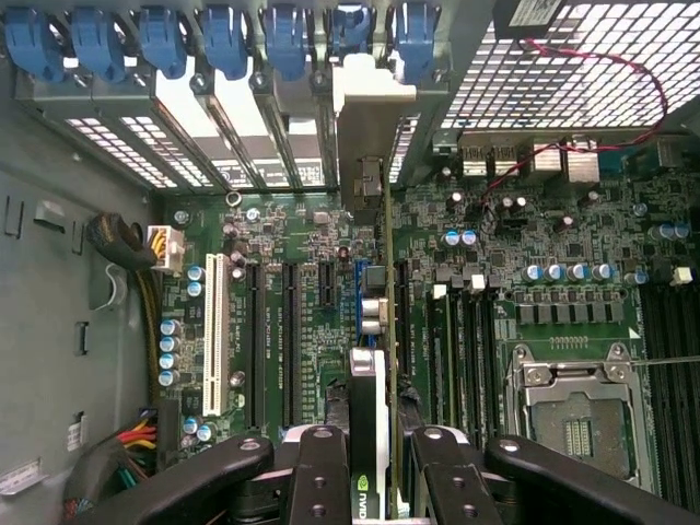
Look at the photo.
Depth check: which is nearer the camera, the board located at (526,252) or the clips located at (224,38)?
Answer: The clips.
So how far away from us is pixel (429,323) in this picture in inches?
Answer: 10.9 inches.
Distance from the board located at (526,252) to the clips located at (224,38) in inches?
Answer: 8.7 inches.
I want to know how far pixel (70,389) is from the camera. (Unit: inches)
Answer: 7.9 inches.
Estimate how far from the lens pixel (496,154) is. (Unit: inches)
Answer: 10.7 inches.
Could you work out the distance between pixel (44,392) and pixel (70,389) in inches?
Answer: 0.7 inches.
